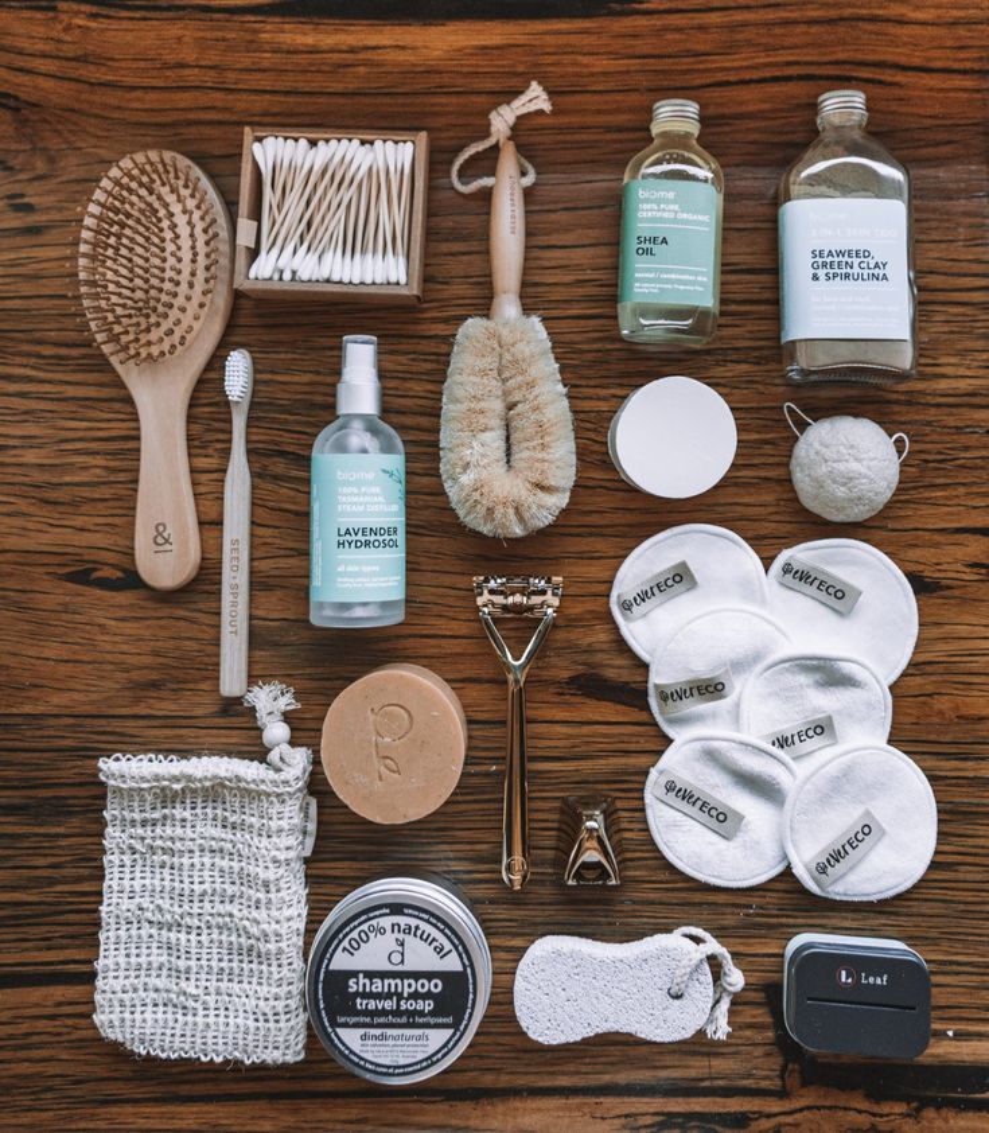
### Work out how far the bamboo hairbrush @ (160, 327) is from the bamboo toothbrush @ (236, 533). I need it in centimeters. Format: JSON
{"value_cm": 11.9}

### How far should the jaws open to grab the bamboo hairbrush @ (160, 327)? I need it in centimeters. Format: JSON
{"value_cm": 7.3}

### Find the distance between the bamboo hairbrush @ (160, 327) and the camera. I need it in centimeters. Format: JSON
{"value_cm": 60.5}

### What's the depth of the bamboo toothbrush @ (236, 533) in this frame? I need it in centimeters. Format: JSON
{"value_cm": 60.4}

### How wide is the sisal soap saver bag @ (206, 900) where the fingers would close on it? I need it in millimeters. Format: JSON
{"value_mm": 108}

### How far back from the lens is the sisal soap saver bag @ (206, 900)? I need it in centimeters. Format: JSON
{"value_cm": 59.3}

